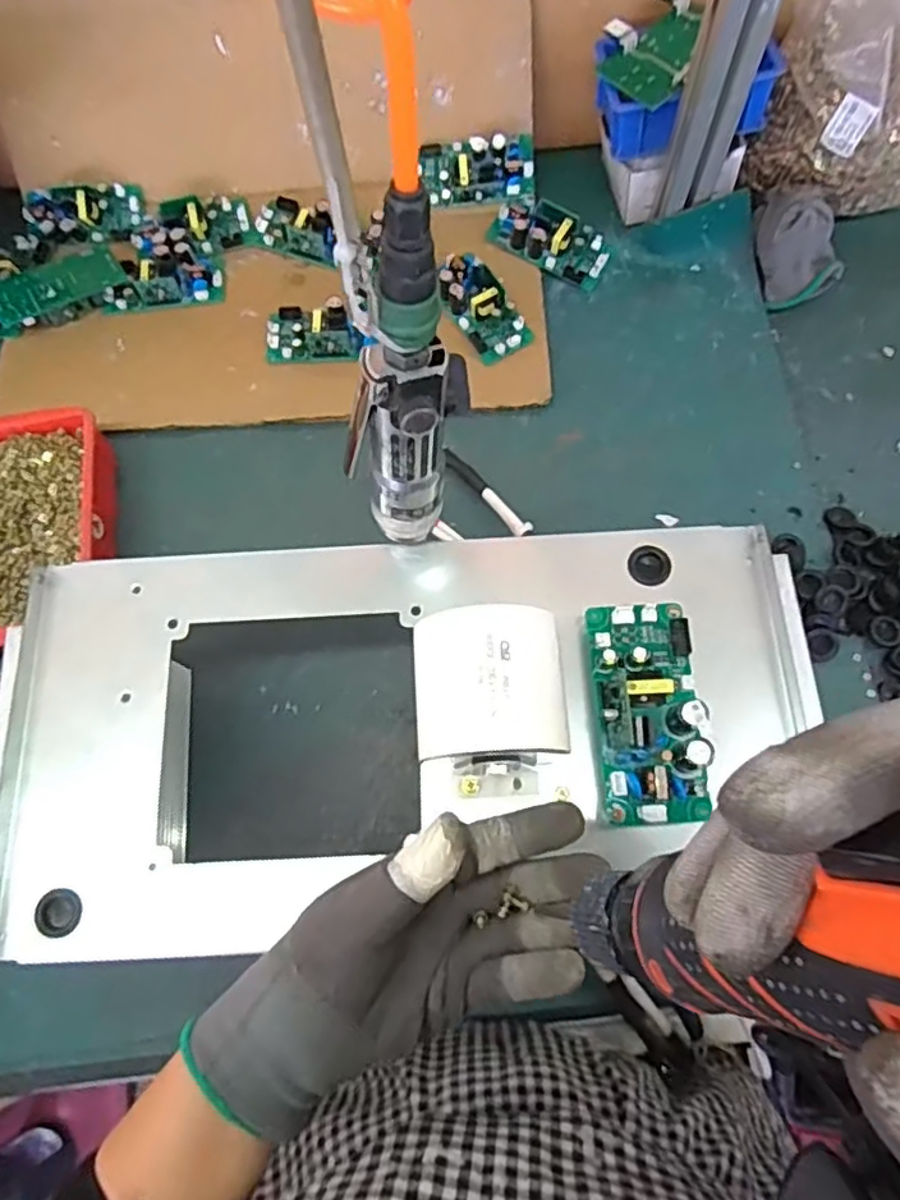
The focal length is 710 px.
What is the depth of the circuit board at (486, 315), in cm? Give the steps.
Edge pixels: (448, 256), (513, 354)
Real size ≈ 11.0 cm
Size in pixels = √((513 - 448)² + (354 - 256)²) = 118 px
Distance = focal length · real size / size in pixels = 710 · 11.0 / 118 = 66.2 cm
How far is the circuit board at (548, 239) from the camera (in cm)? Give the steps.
Edge pixels: (499, 210), (604, 270)
Real size ≈ 11.7 cm
Size in pixels = √((604 - 499)² + (270 - 210)²) = 121 px
Distance = focal length · real size / size in pixels = 710 · 11.7 / 121 = 68.7 cm
